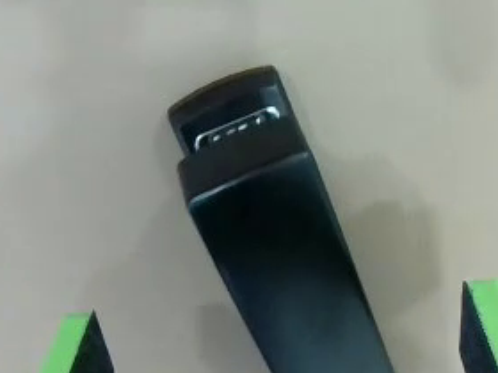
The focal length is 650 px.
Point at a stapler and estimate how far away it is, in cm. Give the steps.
Position in the image: (289, 283)
Edges: (233, 300), (349, 254)
Apparent size = sqrt((349 - 233)^2 + (300 - 254)^2) = 125 px
Real size ≈ 2.6 cm
Depth = focal length * real size / apparent size = 650 * 2.6 / 125 = 13.5 cm
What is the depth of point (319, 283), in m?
0.135
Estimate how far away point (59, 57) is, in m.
0.175
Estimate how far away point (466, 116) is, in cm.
18.6
